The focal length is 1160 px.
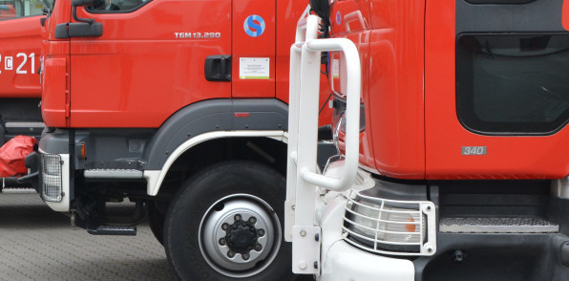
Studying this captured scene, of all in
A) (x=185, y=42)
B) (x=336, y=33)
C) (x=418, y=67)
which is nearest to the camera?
(x=418, y=67)

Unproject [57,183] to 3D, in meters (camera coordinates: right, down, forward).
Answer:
(-1.53, 0.29, 7.84)

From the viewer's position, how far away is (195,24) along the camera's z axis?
7633 millimetres

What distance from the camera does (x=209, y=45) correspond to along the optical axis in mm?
7622

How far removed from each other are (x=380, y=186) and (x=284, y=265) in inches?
138

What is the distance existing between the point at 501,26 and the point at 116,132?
4.21 m

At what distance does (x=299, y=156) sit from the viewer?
4.74 meters

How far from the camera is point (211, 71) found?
25.0ft

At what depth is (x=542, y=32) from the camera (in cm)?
403

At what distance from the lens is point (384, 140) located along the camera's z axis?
163 inches

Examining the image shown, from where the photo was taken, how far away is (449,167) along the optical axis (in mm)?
4065

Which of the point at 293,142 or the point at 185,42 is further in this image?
the point at 185,42

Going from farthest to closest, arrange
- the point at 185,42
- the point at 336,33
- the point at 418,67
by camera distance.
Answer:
the point at 185,42
the point at 336,33
the point at 418,67

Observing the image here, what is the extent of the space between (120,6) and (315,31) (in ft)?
10.6

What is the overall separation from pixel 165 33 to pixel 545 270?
13.6 feet

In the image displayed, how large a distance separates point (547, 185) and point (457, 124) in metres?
0.41

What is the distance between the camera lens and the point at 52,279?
28.5 ft

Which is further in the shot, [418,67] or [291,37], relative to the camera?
[291,37]

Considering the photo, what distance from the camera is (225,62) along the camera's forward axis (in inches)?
300

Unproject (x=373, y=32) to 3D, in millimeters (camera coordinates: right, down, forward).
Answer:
(326, -394, 4265)

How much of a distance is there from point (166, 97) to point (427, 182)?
3793 millimetres

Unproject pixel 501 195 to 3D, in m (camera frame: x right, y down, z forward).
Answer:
(0.76, 0.19, 4.16)
